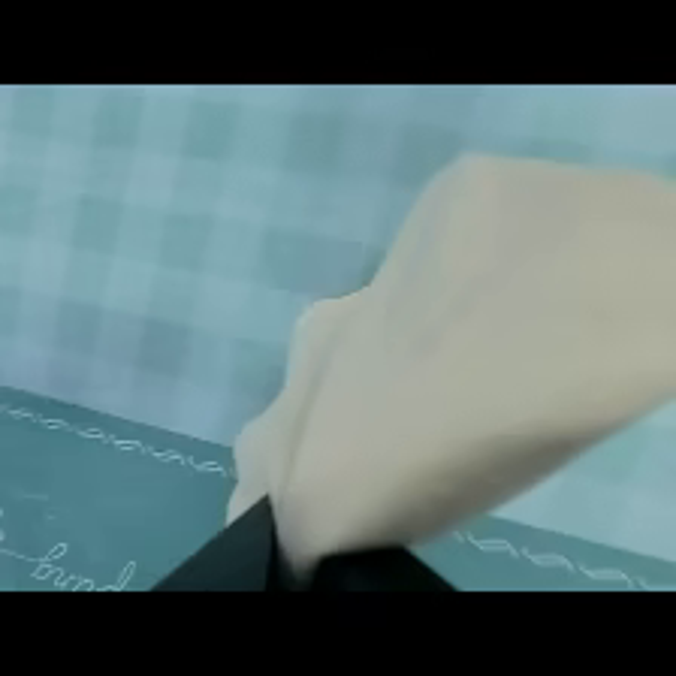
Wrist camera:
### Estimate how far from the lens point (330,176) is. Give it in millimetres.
471 millimetres from the camera.

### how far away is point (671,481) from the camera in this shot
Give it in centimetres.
41.9 centimetres or so.

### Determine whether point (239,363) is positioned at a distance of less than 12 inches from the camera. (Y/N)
N

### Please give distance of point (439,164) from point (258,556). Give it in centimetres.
About 36.0 centimetres apart.

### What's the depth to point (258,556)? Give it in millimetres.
The depth is 148 millimetres.

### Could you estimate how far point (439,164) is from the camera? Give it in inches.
17.6 inches, roughly.

